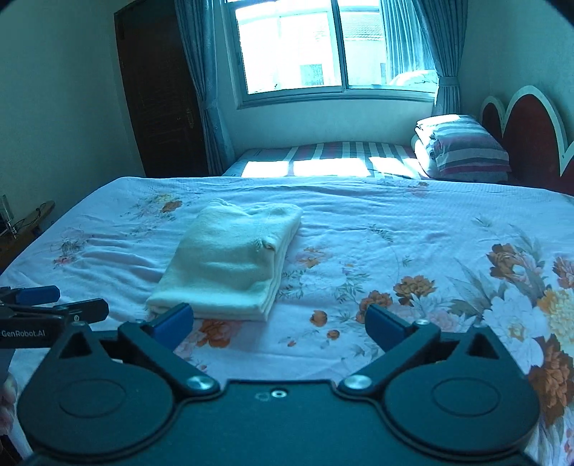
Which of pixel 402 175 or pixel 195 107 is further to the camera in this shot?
pixel 195 107

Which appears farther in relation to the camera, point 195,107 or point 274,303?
point 195,107

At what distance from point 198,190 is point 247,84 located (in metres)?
1.677

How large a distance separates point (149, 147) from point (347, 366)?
277.9cm

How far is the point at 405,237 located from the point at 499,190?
39.4 cm

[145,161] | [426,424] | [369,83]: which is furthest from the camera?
[145,161]

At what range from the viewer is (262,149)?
2101mm

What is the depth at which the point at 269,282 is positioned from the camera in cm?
36.8

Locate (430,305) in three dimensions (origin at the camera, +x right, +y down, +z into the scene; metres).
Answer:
(0.200, 0.081, 0.313)

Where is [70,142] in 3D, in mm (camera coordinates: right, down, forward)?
(-1833, -891, 1671)

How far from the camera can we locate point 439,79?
140.5 centimetres

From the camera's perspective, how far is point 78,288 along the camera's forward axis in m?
0.442

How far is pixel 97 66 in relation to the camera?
1671mm

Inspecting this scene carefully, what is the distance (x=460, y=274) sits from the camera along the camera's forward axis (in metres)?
0.346

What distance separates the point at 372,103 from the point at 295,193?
5.226ft

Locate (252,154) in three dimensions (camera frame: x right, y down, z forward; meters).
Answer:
(-0.227, -0.709, 2.007)

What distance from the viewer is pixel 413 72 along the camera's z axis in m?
1.587

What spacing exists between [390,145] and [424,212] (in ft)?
5.157

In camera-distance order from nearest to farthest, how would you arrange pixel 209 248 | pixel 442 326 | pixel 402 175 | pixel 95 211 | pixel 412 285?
pixel 442 326
pixel 412 285
pixel 209 248
pixel 95 211
pixel 402 175

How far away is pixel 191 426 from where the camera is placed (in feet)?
0.143

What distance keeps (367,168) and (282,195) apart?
103.6cm

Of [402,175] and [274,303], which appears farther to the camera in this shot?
[402,175]

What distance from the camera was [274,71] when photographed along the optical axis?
1861 millimetres
